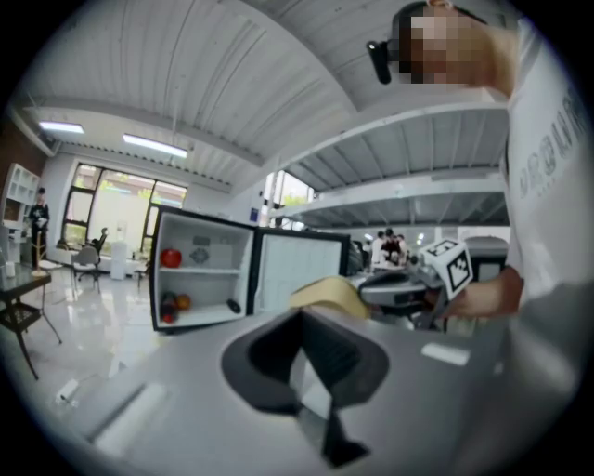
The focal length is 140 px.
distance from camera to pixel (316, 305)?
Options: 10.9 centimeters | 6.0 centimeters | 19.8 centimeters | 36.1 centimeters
19.8 centimeters
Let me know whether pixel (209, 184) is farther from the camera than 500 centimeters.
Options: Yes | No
No
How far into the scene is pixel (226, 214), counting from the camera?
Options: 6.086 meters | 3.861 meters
3.861 meters
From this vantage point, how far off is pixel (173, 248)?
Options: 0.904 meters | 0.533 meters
0.533 meters
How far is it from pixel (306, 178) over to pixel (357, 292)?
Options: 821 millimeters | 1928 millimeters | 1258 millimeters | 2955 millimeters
1258 millimeters
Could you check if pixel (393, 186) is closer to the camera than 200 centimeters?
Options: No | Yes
Yes
